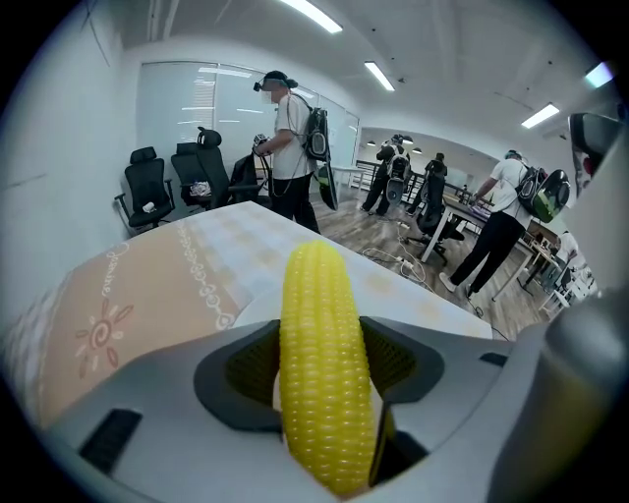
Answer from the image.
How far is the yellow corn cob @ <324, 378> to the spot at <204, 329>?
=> 5.3 in
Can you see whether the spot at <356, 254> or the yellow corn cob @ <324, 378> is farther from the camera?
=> the spot at <356, 254>
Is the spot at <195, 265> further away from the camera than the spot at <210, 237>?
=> nope
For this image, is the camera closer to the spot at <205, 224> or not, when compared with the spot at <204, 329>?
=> nope
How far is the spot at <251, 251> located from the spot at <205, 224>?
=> 6.4 in
